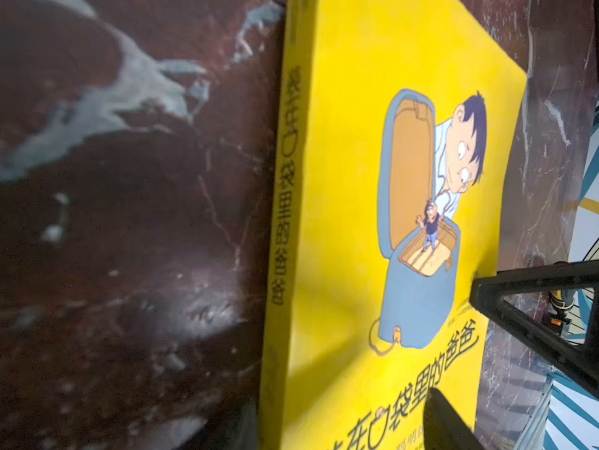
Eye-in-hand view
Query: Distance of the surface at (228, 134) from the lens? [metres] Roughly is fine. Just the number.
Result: 0.08
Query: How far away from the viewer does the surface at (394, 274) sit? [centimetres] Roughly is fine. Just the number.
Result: 11
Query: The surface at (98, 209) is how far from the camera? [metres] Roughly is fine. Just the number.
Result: 0.07
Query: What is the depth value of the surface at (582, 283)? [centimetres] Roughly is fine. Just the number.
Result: 13
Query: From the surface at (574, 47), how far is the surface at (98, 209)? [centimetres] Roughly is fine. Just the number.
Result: 40
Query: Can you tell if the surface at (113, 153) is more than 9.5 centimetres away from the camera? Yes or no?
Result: No.
